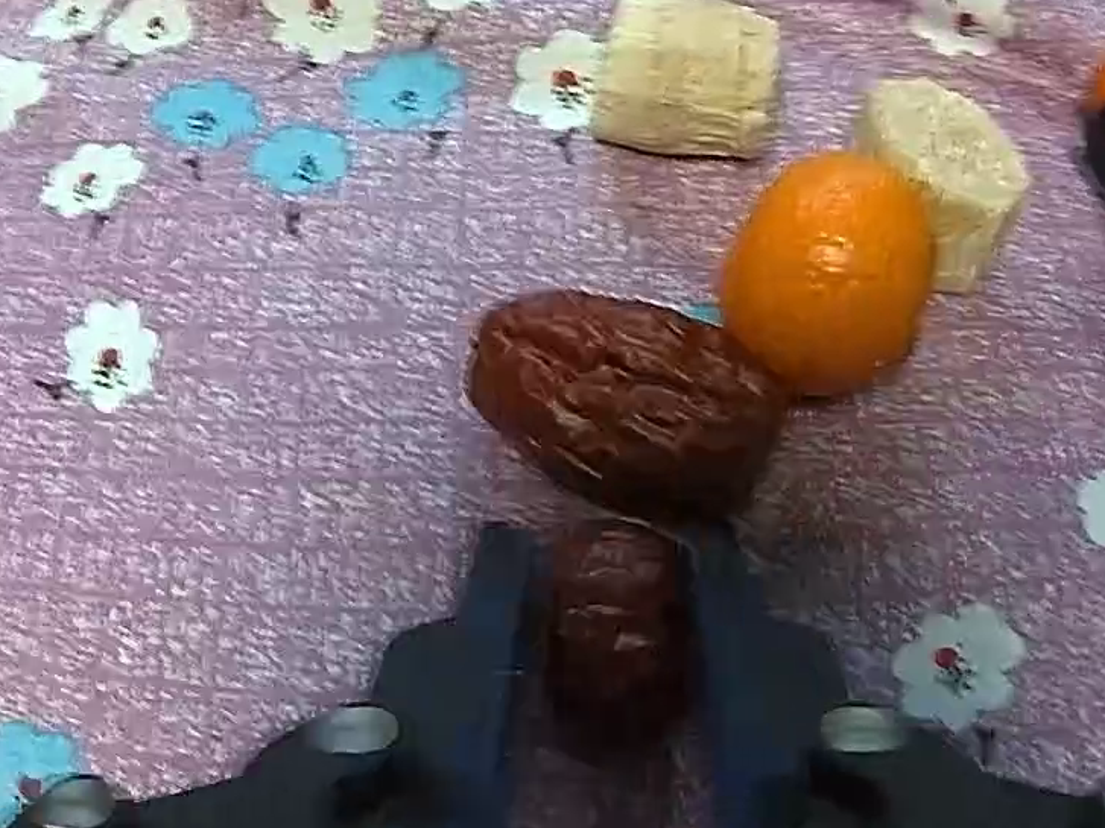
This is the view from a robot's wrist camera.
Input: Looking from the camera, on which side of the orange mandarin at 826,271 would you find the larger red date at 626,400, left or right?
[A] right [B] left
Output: [B] left
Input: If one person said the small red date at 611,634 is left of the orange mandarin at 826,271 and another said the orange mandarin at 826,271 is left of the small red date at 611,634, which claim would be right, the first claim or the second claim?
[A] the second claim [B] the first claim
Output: [B] the first claim
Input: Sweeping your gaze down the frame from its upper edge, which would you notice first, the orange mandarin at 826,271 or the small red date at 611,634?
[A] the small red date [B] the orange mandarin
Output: [B] the orange mandarin
